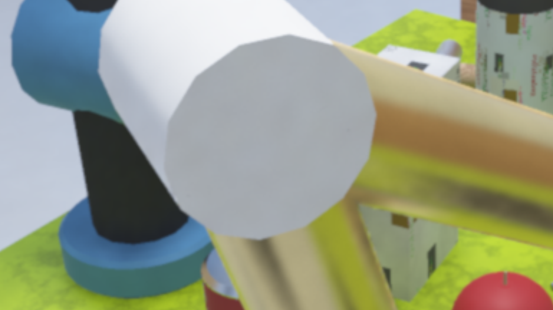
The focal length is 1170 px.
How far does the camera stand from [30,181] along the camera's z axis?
2667 millimetres

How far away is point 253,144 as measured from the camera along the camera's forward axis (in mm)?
356

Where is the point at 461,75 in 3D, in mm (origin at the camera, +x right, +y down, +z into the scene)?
(190, -83, 1202)

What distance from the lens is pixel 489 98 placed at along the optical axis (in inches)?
17.03

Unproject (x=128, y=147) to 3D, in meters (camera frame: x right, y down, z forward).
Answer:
(-0.110, -0.006, 0.899)

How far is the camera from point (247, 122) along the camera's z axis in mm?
352

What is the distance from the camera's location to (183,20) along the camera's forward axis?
366 millimetres

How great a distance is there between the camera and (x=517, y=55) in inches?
40.11

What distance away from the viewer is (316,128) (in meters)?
0.36

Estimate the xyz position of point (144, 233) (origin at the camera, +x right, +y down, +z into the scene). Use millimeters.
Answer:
(-103, 62, 937)

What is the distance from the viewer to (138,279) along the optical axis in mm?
923

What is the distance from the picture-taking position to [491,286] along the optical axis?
2.616 feet
